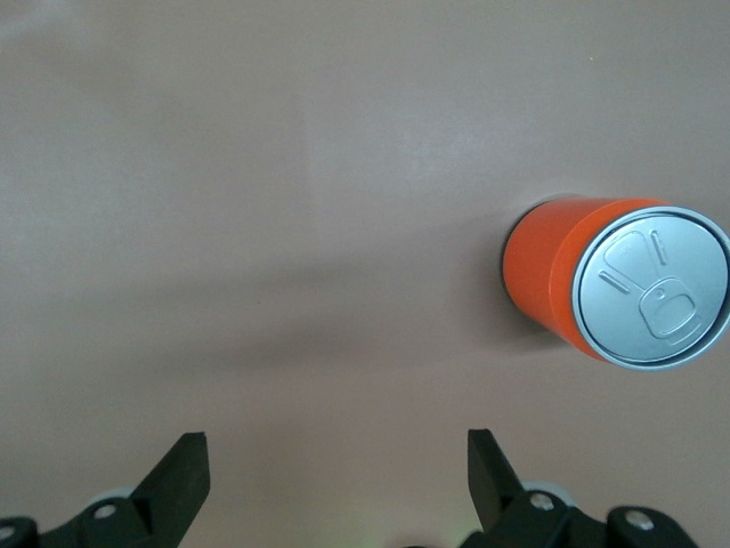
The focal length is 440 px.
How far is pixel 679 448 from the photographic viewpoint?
673 mm

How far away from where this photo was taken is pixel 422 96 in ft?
1.926

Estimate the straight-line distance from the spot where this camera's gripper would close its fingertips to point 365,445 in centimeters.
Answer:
55.0

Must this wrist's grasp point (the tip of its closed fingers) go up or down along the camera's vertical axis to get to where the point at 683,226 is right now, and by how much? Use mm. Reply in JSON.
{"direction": "up", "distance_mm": 107}

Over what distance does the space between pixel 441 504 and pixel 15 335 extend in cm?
69.8

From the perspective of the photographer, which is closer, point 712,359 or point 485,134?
point 485,134

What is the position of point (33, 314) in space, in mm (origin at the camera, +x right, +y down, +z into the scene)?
(-492, 57, 643)

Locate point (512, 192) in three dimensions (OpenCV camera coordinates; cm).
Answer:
(20.0, -11.5, 60.8)

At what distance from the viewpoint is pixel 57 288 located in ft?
2.088

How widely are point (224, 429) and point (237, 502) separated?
127mm

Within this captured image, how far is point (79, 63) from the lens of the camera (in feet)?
1.912

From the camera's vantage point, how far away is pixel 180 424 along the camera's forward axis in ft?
2.206

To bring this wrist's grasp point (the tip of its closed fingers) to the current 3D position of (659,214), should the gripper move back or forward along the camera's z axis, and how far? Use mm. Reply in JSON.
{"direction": "forward", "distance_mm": 258}

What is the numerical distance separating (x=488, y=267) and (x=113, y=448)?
0.634 m

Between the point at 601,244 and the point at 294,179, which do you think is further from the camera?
the point at 294,179

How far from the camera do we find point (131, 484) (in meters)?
0.691

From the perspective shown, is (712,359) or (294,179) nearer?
(294,179)

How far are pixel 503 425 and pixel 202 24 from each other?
70.6 cm

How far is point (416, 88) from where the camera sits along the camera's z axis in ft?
1.921

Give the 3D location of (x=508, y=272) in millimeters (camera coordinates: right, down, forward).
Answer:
(190, -5, 598)

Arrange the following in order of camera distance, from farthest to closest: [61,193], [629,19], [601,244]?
[61,193] → [629,19] → [601,244]

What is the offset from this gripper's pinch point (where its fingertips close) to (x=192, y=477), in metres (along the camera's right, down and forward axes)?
(-0.044, 0.003, -0.027)

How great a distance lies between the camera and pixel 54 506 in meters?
0.698

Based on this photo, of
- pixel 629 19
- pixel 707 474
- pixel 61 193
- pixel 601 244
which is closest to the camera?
pixel 601 244

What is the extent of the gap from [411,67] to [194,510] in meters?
0.571

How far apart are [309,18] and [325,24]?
0.022m

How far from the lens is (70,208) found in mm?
617
